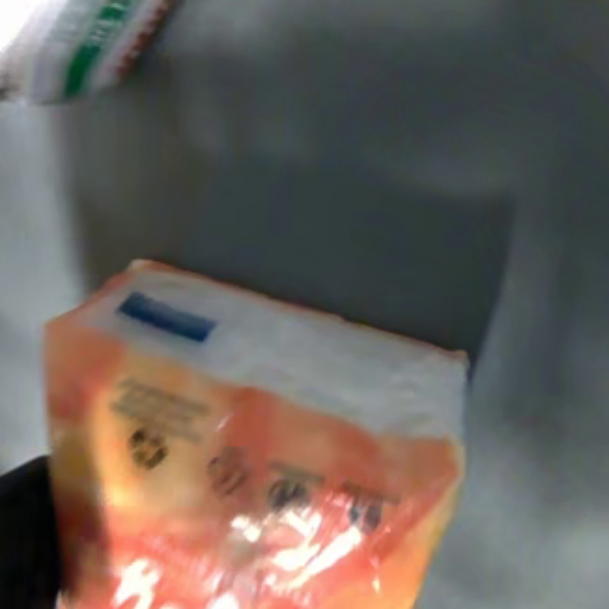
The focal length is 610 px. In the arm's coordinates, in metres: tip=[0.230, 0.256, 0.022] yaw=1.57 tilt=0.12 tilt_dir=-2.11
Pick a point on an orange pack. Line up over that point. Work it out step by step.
Orange pack: pixel (260, 458)
Spot straight below the gripper: (355, 464)
Error right in the picture ≈ -0.008 m
Error up in the picture ≈ 0.022 m
Picture right, in the arm's axes = (cos(yaw), sin(yaw)) = (cos(1.57), sin(1.57)) = (0.001, 1.000)
Picture up, in the arm's axes = (-sin(yaw), cos(yaw)) = (-1.000, 0.001)
Move = error right × picture right + error up × picture up = -0.008 × (0.001, 1.000) + 0.022 × (-1.000, 0.001) = (-0.022, -0.008) m
Target = tip + move = (0.230, 0.256) + (-0.022, -0.008) = (0.208, 0.248) m
Distance to move = √((-0.022)² + (-0.008)²) = 0.023 m
Lined up before the move (within 0.02 m)? 0.023 ≥ 0.02, so no
